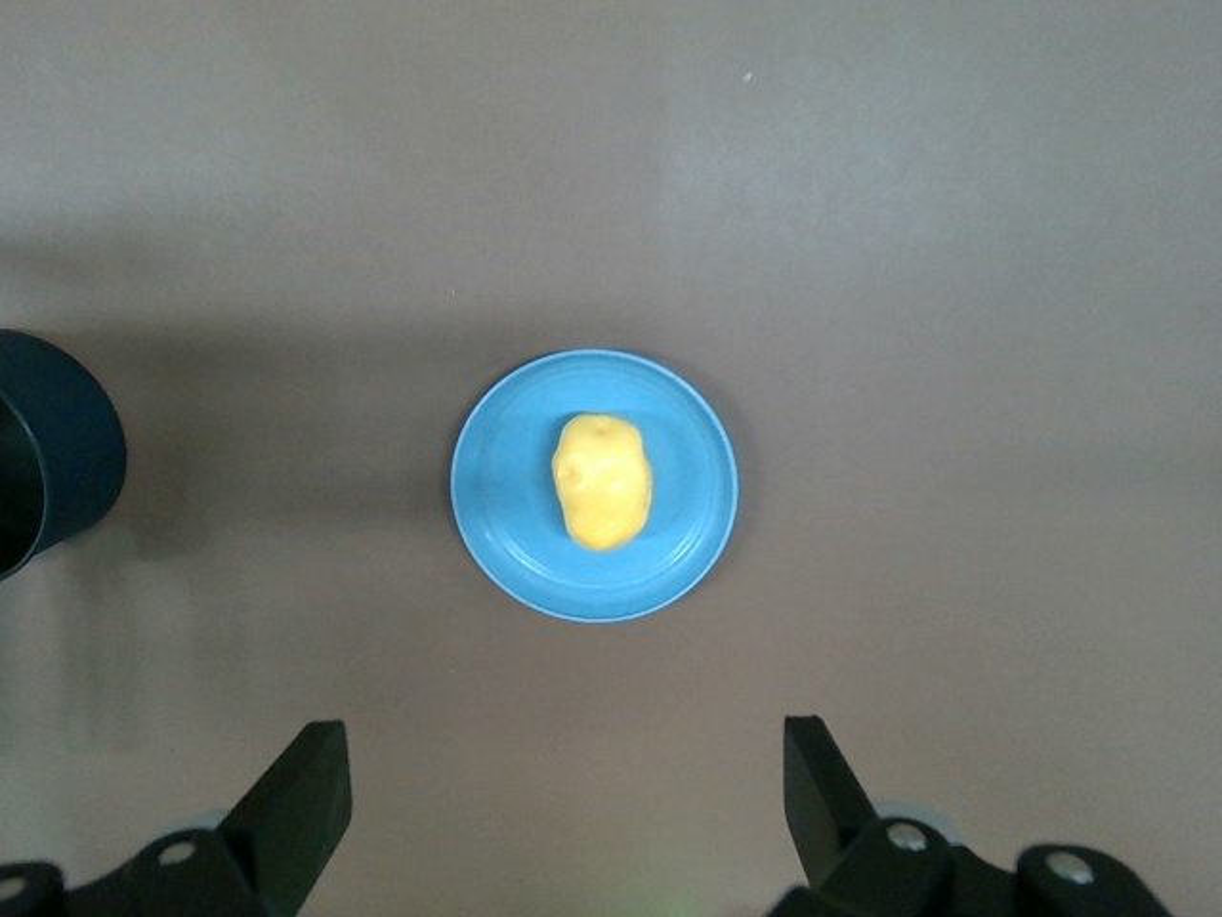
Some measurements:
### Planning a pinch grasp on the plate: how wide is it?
19.9 cm

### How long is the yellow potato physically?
8.8 cm

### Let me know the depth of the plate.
53.0 cm

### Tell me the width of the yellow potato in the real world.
6.1 cm

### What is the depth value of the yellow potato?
47.2 cm

